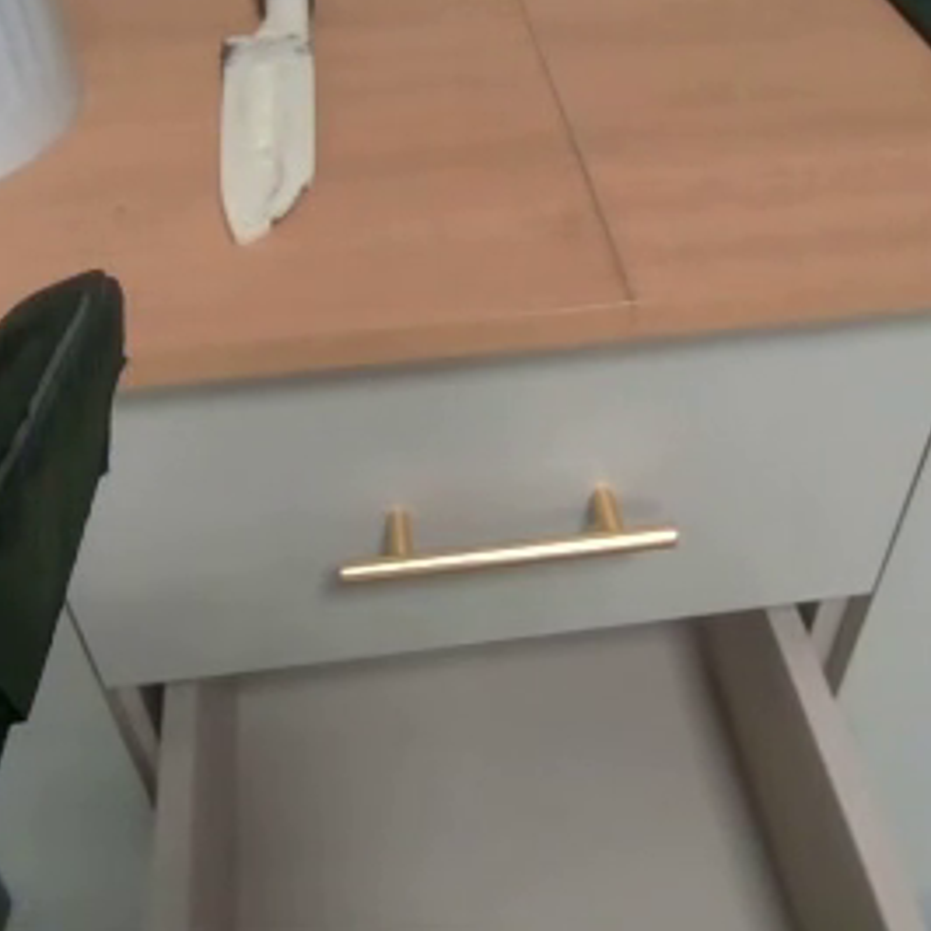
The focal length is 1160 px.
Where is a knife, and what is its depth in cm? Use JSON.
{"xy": [267, 57], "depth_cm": 45.6}
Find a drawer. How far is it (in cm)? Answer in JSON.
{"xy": [572, 792], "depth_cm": 58.4}
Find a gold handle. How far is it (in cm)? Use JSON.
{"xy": [610, 537], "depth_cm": 42.6}
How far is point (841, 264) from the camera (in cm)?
37.0
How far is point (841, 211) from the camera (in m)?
0.389
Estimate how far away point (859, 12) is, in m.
0.496
